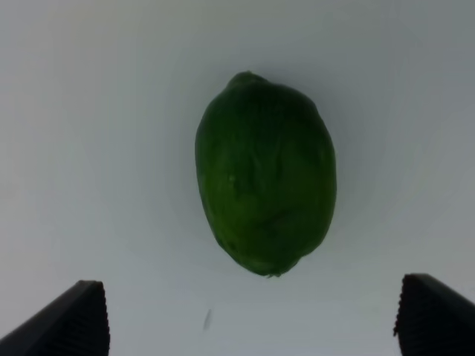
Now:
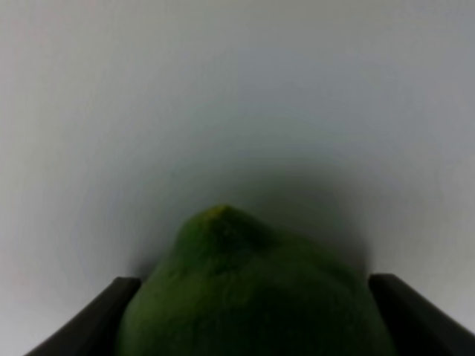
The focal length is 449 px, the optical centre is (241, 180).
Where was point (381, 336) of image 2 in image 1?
on the gripper
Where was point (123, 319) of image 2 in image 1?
on the gripper
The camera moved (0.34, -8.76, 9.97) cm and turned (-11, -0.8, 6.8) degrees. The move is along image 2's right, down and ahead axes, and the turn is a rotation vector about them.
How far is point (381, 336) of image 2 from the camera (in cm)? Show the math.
Same point in image 1: it moves with the camera, so can't triangulate
Estimated depth ≈ 9.4 cm
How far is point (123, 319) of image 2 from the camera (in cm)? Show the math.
Same point in image 1: it moves with the camera, so can't triangulate
Estimated depth ≈ 10.1 cm
